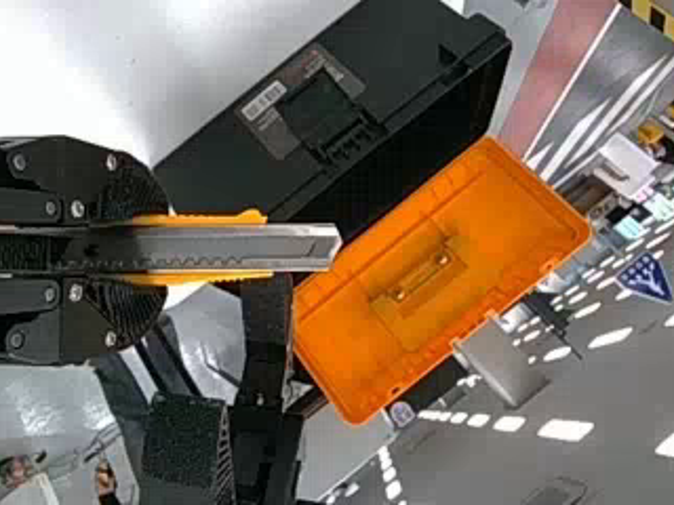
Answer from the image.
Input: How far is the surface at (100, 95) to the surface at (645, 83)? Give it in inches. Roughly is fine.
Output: ~277 inches
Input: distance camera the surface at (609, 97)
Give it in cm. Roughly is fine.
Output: Around 521 centimeters.
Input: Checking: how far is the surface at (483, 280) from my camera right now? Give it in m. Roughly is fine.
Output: It's about 0.56 meters away.
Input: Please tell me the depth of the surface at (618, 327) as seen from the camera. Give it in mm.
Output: Roughly 6313 millimeters.
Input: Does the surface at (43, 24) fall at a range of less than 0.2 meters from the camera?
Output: Nope.
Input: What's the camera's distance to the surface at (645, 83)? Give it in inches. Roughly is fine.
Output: 229 inches or so.
